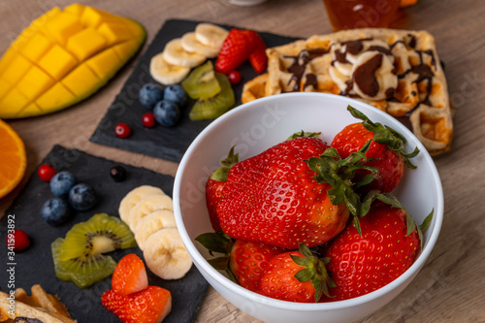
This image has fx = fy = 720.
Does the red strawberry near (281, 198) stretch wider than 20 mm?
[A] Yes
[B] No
[A]
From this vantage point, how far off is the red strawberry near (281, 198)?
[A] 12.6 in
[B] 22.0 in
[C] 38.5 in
[A]
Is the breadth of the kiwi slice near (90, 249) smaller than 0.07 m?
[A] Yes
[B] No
[A]
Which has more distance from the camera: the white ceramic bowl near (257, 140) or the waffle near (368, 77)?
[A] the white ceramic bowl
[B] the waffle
[B]
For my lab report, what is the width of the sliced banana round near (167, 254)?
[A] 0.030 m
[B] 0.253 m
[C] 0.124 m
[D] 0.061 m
[A]
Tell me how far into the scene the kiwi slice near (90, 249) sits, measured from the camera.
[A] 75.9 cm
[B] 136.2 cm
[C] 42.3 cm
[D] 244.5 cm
[C]
